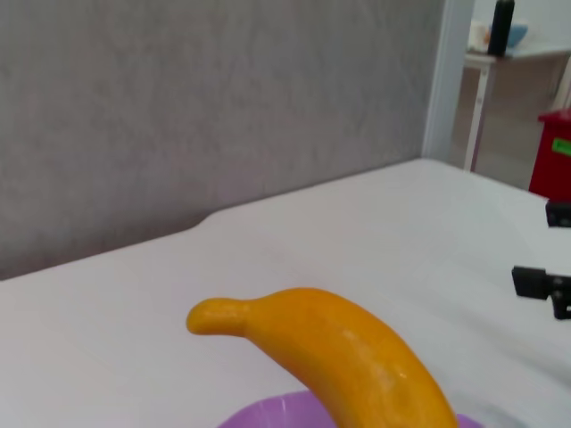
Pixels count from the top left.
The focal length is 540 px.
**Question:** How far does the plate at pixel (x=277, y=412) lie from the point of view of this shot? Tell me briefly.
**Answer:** It's roughly 30.3 cm from the lens.

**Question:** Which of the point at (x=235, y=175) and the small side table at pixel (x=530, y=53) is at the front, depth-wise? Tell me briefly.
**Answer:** The point at (x=235, y=175) is nearer the lens.

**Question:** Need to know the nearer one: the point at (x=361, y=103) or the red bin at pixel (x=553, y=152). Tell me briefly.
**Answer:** The point at (x=361, y=103) is nearer the lens.

